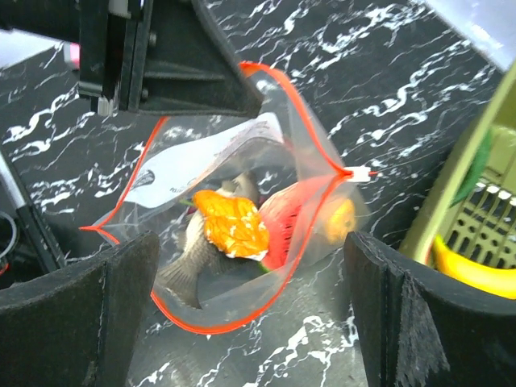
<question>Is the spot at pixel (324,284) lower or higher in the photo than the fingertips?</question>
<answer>In the photo, the spot at pixel (324,284) appears lower than the fingertips.</answer>
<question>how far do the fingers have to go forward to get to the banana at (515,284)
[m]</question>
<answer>0.084 m ahead.</answer>
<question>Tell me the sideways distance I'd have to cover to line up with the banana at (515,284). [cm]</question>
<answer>It comes to 28.2 cm right.</answer>
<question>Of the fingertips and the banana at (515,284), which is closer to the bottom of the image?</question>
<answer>The banana at (515,284) is nearer the bottom of the image than the fingertips.</answer>
